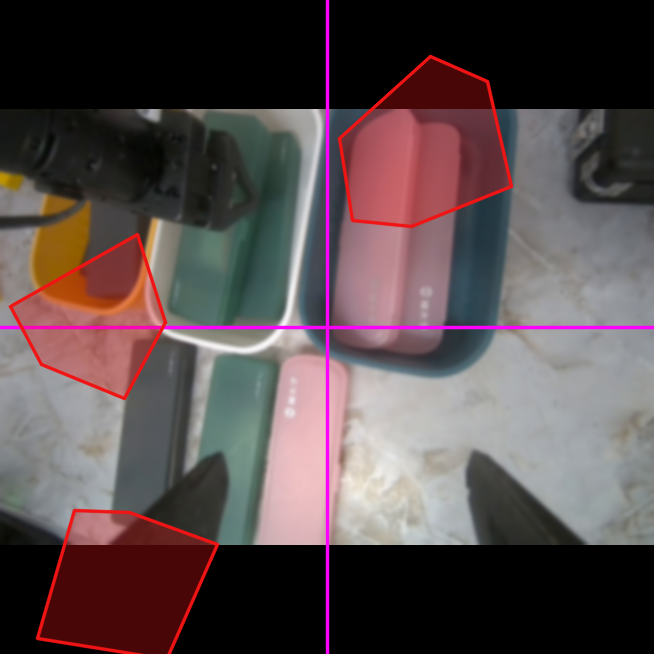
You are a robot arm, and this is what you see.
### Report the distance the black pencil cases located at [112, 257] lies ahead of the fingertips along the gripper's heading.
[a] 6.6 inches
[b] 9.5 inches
b

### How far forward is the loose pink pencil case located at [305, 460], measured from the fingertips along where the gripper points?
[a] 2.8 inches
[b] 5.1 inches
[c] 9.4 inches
b

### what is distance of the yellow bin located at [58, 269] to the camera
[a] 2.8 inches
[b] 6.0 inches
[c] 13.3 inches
c

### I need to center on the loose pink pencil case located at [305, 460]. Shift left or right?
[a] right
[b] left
b

